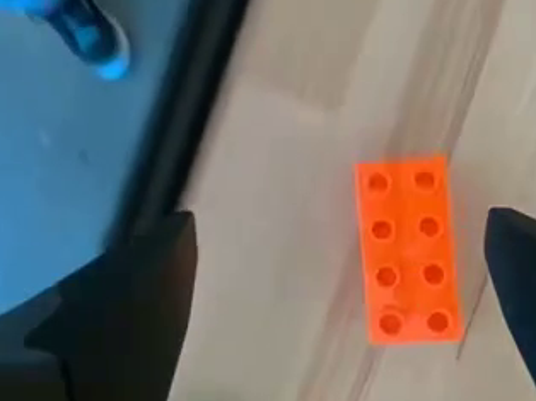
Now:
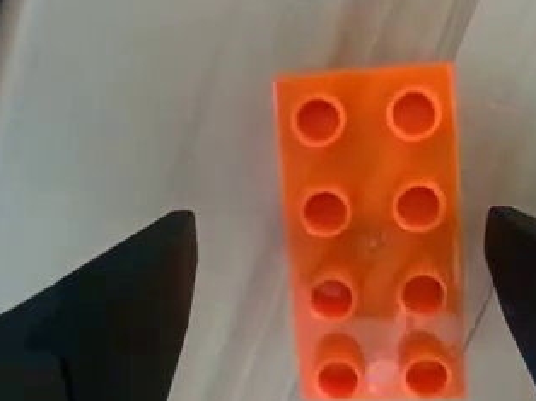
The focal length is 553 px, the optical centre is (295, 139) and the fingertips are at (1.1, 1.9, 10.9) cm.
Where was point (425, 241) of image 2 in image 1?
[434, 245]
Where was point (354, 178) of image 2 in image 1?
[396, 213]
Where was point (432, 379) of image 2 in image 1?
[441, 323]
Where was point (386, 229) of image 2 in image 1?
[414, 239]
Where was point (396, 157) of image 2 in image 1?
[417, 202]
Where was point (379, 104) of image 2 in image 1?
[408, 176]
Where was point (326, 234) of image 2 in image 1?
[383, 241]
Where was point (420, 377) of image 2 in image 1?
[434, 322]
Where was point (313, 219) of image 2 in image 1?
[376, 234]
